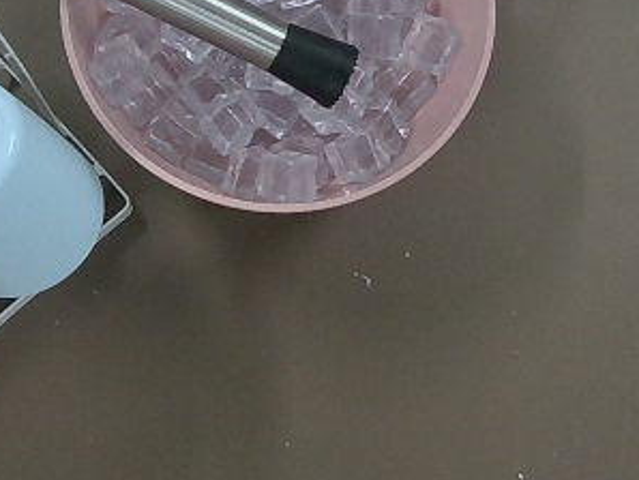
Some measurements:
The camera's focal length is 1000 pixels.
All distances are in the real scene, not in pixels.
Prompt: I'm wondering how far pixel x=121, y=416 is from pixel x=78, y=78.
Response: about 173mm

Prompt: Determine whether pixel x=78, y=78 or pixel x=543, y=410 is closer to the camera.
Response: pixel x=78, y=78

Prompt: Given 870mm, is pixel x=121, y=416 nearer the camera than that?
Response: yes

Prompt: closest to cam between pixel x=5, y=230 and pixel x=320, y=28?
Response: pixel x=5, y=230

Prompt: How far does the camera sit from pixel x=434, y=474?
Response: about 511mm

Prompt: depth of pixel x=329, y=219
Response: about 529mm

